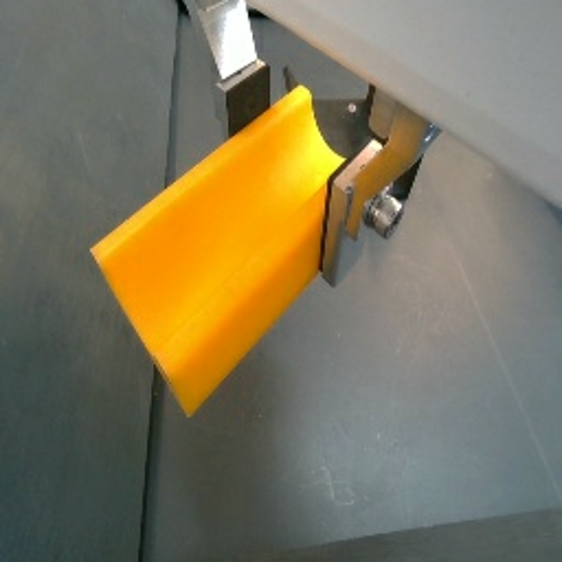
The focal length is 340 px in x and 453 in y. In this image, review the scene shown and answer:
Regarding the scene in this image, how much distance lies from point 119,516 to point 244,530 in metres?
0.067

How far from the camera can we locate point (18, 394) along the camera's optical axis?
0.523ft

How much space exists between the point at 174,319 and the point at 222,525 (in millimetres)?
119

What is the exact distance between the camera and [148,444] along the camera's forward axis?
0.210 m

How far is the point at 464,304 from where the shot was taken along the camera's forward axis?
0.274 metres

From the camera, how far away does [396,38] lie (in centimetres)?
6.7

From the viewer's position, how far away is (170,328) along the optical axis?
4.63 inches

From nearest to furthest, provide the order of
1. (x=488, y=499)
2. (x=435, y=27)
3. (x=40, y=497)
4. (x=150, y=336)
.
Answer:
(x=435, y=27) < (x=150, y=336) < (x=40, y=497) < (x=488, y=499)

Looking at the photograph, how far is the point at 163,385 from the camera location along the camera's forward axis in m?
0.228

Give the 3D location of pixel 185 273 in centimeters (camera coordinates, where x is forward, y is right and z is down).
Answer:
(12.4, -3.2, -0.2)

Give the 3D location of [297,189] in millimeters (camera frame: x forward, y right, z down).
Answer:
(146, 10, -29)

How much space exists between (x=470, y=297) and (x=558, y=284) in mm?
84

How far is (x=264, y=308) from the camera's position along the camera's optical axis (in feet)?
0.434

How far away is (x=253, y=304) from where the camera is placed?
124 millimetres

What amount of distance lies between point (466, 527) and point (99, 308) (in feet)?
0.770

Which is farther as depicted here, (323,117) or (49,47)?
(323,117)

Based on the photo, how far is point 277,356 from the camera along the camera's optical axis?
0.796 feet

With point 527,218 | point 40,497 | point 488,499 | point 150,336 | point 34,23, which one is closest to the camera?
point 150,336

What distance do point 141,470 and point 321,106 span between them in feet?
1.047

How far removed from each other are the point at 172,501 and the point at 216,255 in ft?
0.422

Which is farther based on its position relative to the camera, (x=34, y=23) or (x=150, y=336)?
(x=34, y=23)

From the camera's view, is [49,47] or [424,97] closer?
[424,97]

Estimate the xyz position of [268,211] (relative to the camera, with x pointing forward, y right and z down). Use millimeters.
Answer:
(139, -2, -21)
